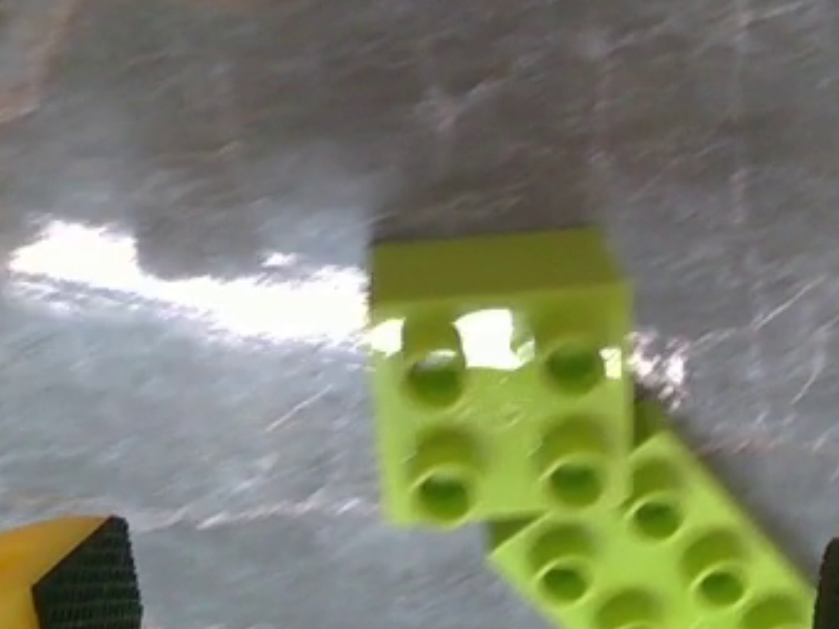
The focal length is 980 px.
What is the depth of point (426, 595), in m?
0.152
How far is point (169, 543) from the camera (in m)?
0.146
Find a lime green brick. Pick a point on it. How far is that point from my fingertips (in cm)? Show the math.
Where the fingertips would meet: at (475, 566), depth ≈ 9.4 cm
Lime green brick: at (501, 382), depth ≈ 11.7 cm
Forward = object depth - fingertip depth = 11.7 - 9.4 = 2.3 cm
Right of the fingertips ≈ 0.3 cm
Down from the fingertips ≈ -1.4 cm
Distance = √(forward² + right² + down²) = √(2.3² + 0.3² + (-1.4)²) = 2.7 cm
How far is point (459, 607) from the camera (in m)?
0.153
